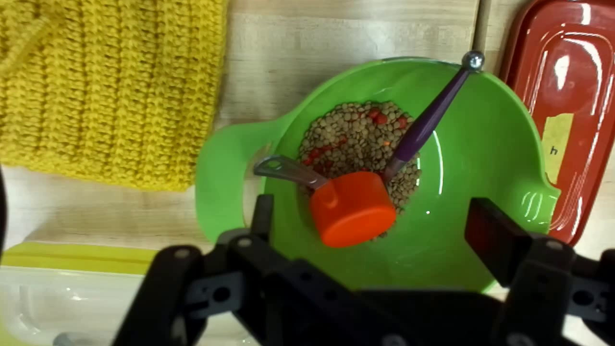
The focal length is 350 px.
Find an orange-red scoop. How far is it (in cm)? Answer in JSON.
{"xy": [351, 205], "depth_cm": 24.3}
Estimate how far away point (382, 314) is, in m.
0.08
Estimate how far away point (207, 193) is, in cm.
21.6
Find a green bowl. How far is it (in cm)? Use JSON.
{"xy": [481, 161], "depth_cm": 27.2}
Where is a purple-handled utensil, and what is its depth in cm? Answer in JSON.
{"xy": [417, 135], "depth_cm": 23.4}
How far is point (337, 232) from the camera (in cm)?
25.1
